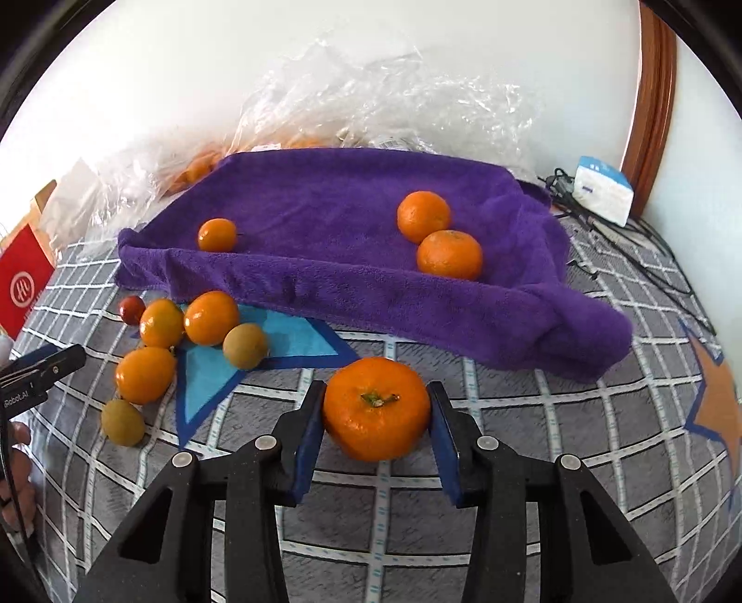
the purple towel distance from viewpoint (cm): 21.0
lens-to-large orange at (x=377, y=402) distance (cm): 9.2
width across the large orange at (x=377, y=402) (cm): 3.8
